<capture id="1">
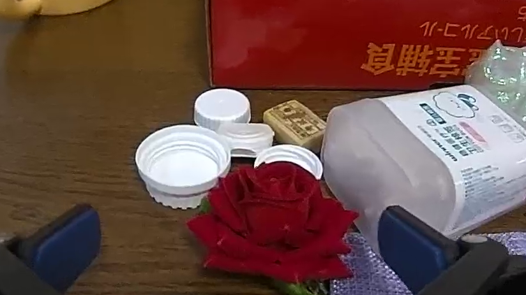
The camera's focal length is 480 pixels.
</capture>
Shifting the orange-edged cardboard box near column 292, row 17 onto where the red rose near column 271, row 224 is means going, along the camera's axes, 2 cm left, 8 cm down and 9 cm back.
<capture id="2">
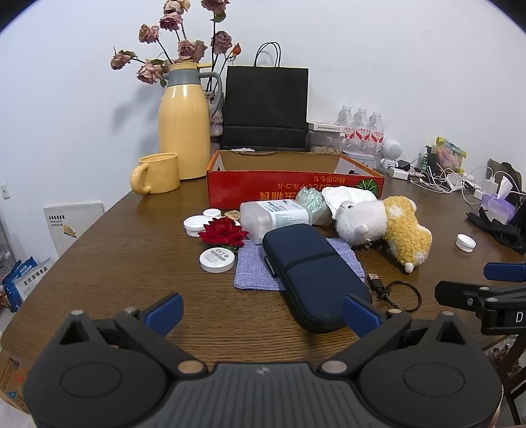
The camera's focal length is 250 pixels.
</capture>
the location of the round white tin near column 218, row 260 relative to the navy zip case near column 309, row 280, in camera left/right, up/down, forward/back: 9 cm left, 1 cm up and 5 cm forward
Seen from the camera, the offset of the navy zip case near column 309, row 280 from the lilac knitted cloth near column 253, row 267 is 5 cm right, 1 cm down and 5 cm back.
